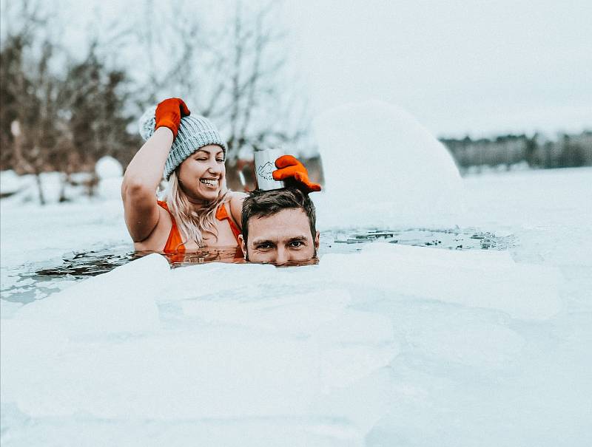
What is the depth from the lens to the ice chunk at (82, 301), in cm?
129.5
